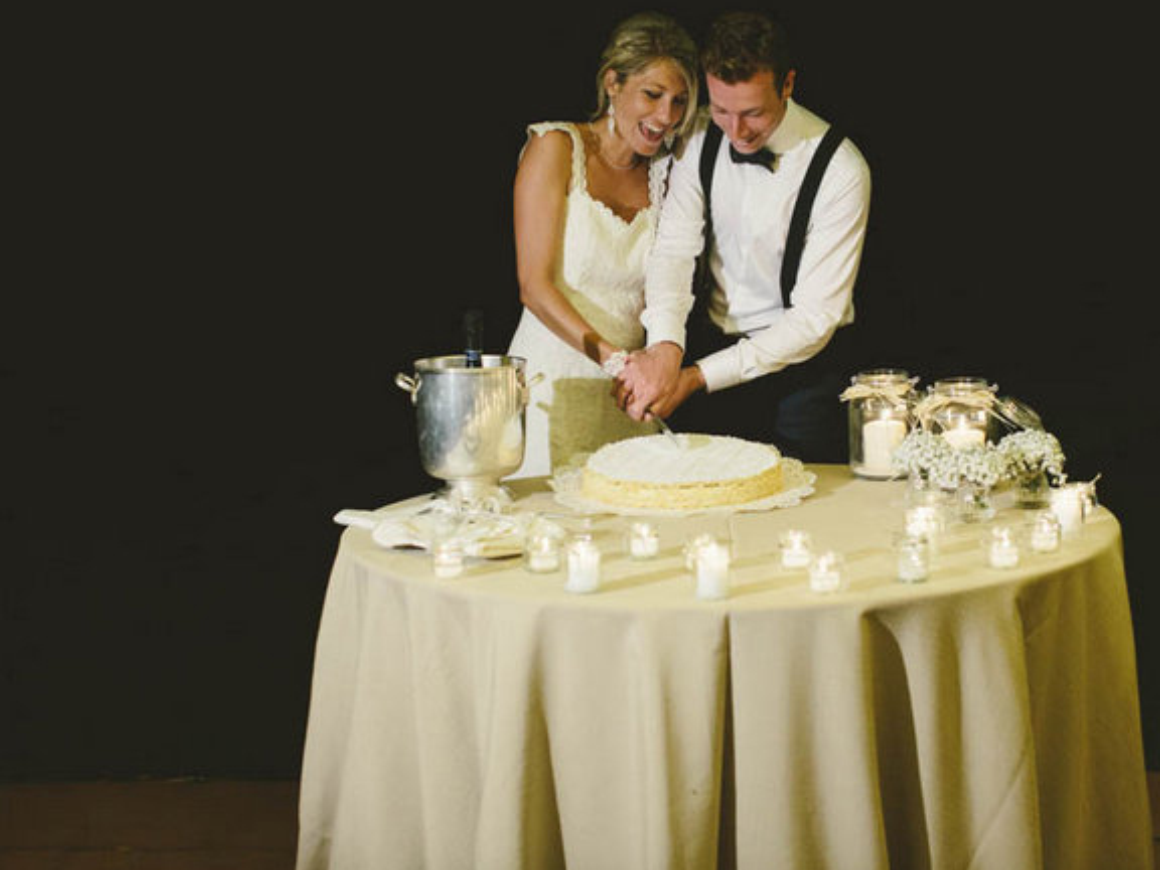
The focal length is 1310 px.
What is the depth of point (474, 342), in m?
2.361
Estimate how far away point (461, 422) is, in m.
2.217
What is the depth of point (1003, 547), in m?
1.898
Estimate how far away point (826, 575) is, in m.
1.772
